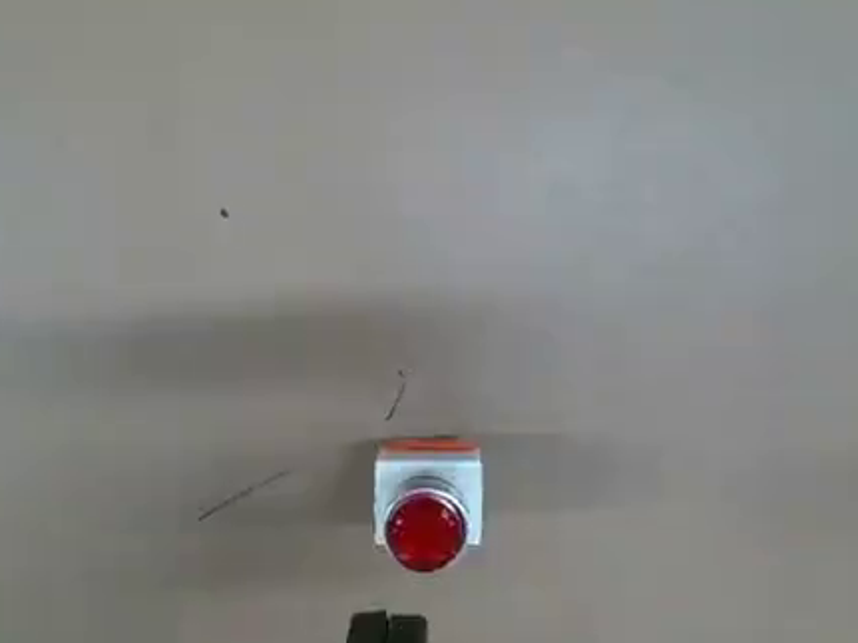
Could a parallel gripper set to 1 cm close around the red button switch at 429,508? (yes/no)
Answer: no
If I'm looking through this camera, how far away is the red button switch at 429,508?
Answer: Around 23.6 cm.
